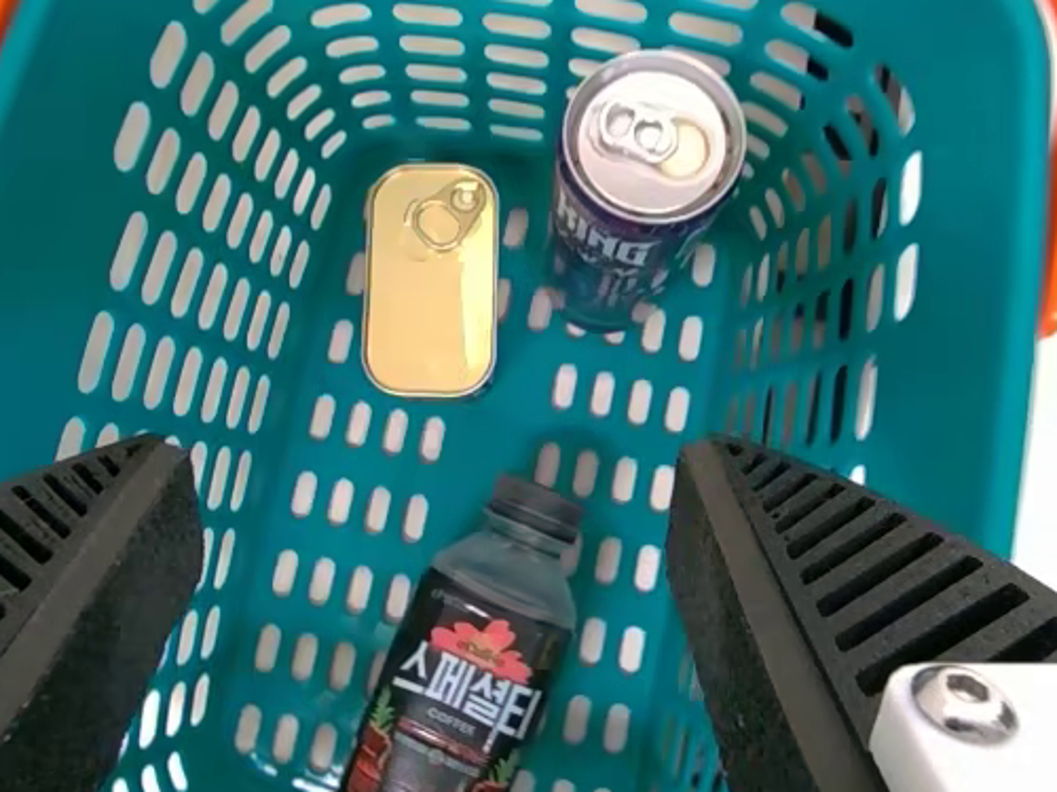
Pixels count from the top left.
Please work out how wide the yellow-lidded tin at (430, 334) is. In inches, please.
2.1 inches.
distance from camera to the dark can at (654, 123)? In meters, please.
0.247 meters.
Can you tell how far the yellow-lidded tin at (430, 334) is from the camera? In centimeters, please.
34.4 centimeters.
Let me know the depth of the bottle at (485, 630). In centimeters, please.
30.9 centimeters.
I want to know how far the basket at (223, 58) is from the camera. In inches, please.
11.2 inches.
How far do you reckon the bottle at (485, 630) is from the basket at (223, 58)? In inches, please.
8.9 inches.
